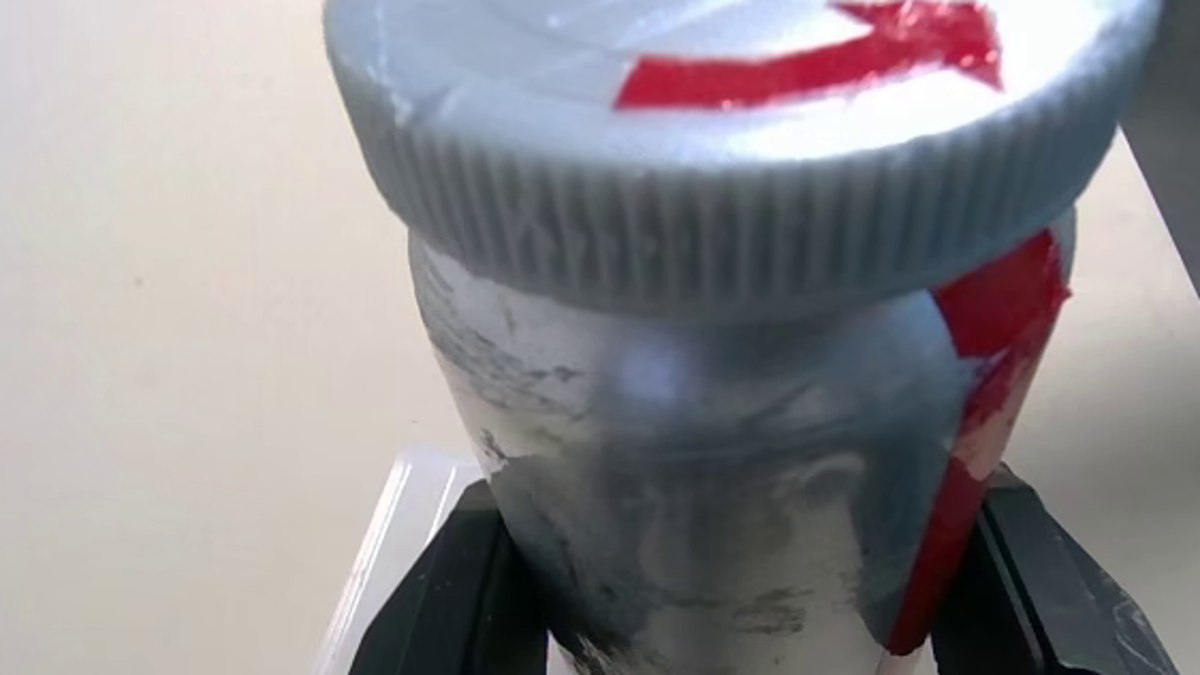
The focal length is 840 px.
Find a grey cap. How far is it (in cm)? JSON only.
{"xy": [562, 127], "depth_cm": 5.7}
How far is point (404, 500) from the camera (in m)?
0.261
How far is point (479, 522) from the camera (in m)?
0.111
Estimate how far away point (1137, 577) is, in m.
0.241
